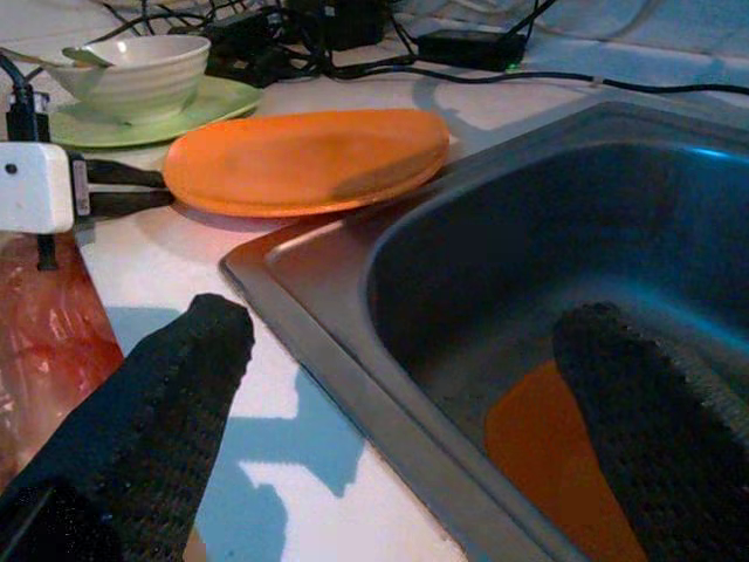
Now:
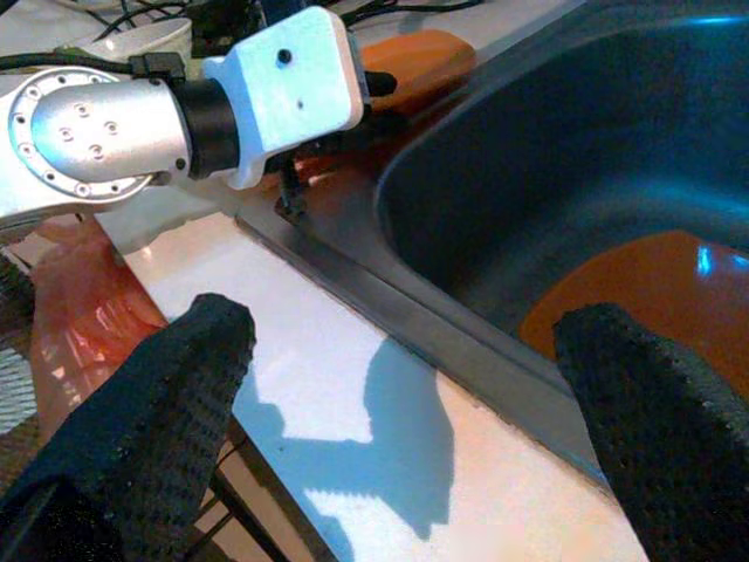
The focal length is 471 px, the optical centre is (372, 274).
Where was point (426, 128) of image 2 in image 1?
[424, 203]
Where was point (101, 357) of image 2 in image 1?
[45, 367]
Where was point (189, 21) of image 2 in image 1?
[206, 43]
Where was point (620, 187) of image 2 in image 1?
[598, 285]
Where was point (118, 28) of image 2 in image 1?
[135, 28]
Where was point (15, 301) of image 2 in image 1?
out of view
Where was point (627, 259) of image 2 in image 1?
hidden
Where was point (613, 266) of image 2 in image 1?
hidden
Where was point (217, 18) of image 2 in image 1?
[235, 42]
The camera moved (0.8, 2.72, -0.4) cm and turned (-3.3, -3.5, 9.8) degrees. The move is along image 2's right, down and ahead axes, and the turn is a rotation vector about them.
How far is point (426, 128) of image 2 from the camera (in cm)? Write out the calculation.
Same point in image 1: (424, 203)
Lens distortion: small
Corrected for the turn = (424, 203) rotated by (3.3, 3.5, -9.8) degrees = (438, 164)
Shift in y = 164 − 128 = 36 px
Pixels from centre = 164 − 274 = -110 px
Depth = (focal length × move down − pixels from centre × move ahead) / shift = (471 × 2.72 − (-110) × (-0.4)) / 36 = (1281.12 − 44) / 36 = 1237.12 / 36 = 34.4 cm
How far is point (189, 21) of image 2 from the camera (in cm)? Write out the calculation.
Same point in image 1: (206, 43)
Lens distortion: small
Corrected for the turn = (206, 43) rotated by (3.3, 3.5, -9.8) degrees = (194, 44)
Shift in y = 44 − 21 = 23 px
Pixels from centre = 44 − 274 = -230 px
Depth = (focal length × move down − pixels from centre × move ahead) / shift = (471 × 2.72 − (-230) × (-0.4)) / 23 = (1281.12 − 92) / 23 = 1189.12 / 23 = 51.7 cm
